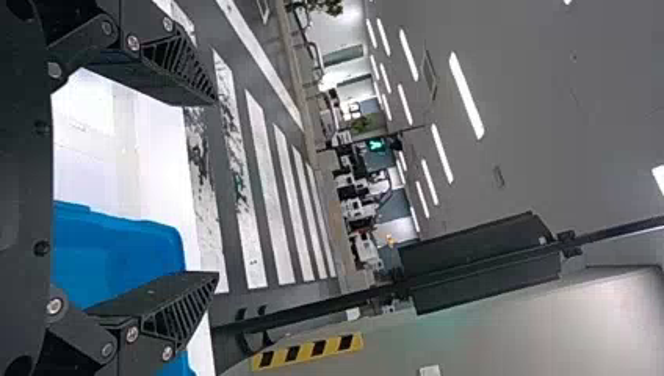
Seen from the camera, the spot at pixel 555,306 lies at a depth of 2.11 m.
Of the two, the spot at pixel 317,160 and the spot at pixel 616,343, the one nearest the camera is the spot at pixel 616,343.
The spot at pixel 309,212 sits 5.60 m from the camera.
Measured from the camera, the spot at pixel 594,54 is 2.18 m away.
Relative to the camera, the spot at pixel 246,229 sits at a depth of 2.90 m.
